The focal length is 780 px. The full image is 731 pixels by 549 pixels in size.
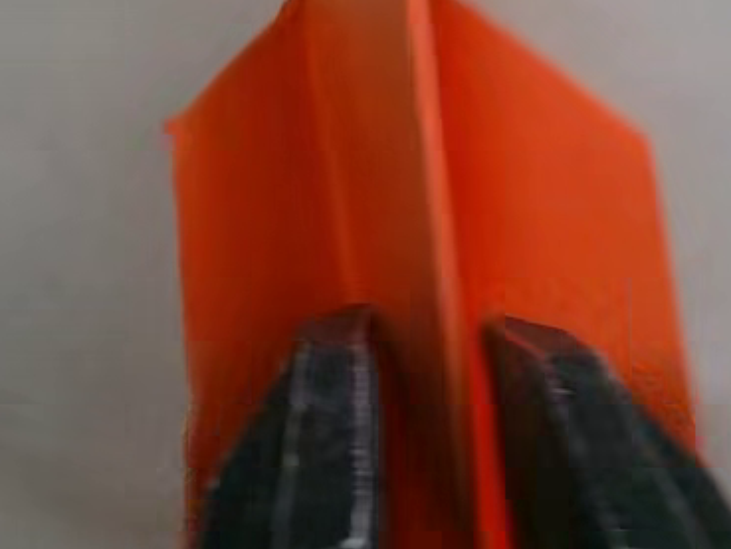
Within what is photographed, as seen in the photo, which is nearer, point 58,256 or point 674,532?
point 674,532

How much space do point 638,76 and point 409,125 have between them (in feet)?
0.161

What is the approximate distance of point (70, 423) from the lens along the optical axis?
108 millimetres

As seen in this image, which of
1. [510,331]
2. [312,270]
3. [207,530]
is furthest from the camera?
[312,270]

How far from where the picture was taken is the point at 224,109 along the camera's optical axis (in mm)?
115

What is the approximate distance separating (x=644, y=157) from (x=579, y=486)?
0.222 ft

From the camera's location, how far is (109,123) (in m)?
0.113

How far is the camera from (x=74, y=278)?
110mm

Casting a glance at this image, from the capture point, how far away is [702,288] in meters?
0.116

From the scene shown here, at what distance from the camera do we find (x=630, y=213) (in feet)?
0.381

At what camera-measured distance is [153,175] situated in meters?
0.113

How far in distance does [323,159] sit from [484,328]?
0.036 m

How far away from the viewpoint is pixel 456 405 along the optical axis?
3.16 inches

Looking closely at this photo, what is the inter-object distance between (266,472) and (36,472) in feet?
0.186

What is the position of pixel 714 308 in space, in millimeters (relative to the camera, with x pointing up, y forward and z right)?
(-5, 116, 52)

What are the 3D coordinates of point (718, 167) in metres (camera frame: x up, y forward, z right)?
(0.017, 0.118, 0.055)

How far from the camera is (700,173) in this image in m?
0.118

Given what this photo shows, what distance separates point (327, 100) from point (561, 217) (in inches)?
1.53

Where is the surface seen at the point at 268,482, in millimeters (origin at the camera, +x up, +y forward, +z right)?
(-17, 64, -8)

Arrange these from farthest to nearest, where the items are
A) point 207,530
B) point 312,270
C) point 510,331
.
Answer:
point 312,270, point 510,331, point 207,530

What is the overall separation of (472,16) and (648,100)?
0.030 meters
